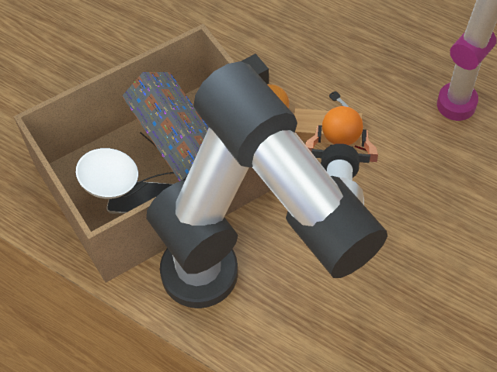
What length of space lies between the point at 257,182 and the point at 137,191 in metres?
0.223

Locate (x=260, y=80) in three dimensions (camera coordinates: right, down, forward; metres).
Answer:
(0.018, -0.155, 1.294)

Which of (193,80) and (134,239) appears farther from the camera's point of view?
(193,80)

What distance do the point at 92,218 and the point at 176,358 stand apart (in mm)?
889

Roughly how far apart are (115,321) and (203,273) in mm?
1067

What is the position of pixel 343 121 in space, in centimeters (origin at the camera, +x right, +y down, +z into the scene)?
(16.1, -11.0, 149.6)

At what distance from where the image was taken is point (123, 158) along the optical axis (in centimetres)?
165.5

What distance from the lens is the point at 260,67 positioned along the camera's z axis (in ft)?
5.899

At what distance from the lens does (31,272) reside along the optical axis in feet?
8.554

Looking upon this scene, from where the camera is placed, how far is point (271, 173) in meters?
1.289

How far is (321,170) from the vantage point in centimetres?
130.8

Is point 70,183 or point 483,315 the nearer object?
point 483,315

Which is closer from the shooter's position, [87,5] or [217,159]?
[217,159]

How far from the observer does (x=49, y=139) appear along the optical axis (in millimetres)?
1688

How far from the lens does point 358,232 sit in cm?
128.1

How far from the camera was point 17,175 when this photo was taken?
1.736 metres

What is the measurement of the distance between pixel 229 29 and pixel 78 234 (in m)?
0.586
